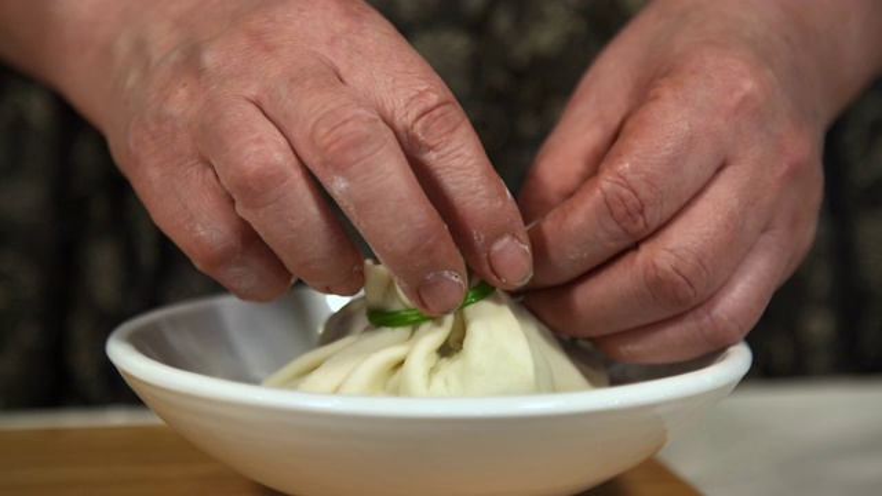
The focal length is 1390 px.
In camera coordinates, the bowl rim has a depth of 33.9 cm.
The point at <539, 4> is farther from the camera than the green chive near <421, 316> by 16.7 cm.
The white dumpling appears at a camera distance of 42.2 cm.
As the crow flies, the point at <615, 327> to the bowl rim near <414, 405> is 11.5 cm.
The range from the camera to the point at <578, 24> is 60.0 cm.
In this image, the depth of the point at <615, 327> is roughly 43.6 cm.
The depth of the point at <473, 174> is 38.8 cm.
